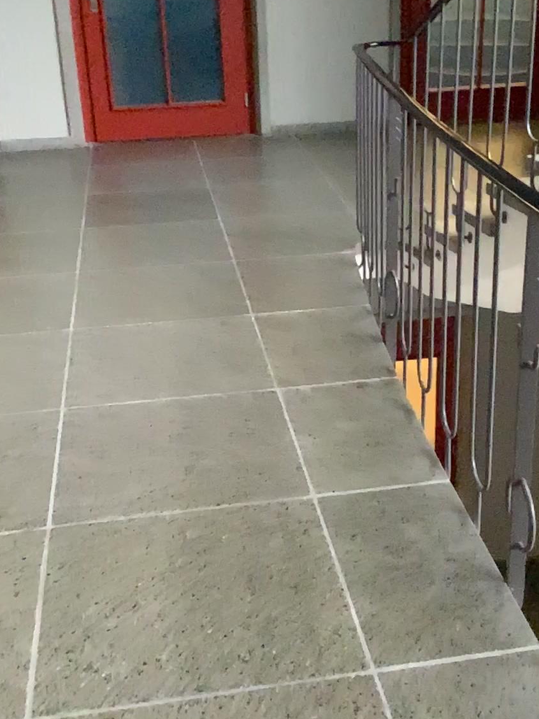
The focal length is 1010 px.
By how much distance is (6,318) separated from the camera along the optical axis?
3.95m

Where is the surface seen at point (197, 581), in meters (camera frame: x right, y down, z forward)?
(-0.17, 0.52, 2.40)

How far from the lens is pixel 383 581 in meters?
2.37

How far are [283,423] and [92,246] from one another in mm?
2001

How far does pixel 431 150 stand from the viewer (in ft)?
10.5

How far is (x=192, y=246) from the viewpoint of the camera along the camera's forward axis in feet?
15.4

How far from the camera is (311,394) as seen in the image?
327 centimetres

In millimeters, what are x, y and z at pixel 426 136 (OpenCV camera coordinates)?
(498, -707, 3173)

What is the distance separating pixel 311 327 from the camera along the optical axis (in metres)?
3.77

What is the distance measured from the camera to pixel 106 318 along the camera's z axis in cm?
392

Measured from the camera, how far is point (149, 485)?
9.18 feet

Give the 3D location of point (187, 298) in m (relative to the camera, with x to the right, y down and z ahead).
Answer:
(-0.33, -0.24, 4.08)

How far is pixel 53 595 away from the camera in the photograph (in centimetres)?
237
